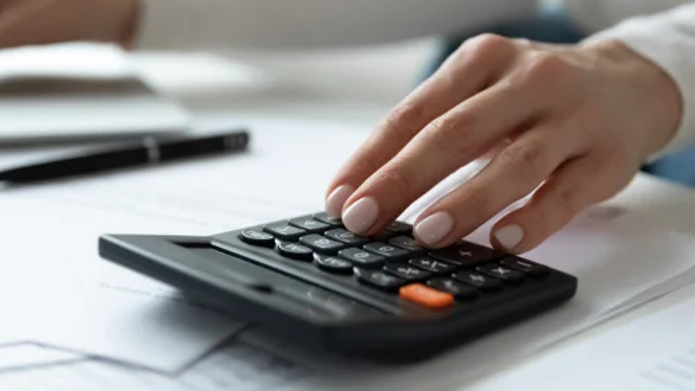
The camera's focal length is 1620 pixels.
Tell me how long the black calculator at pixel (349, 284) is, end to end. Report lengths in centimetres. About 16.2 centimetres, I think.
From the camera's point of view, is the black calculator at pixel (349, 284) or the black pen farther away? The black pen, it's more distant.
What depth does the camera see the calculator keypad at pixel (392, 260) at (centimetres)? I'd say 57.0 centimetres.
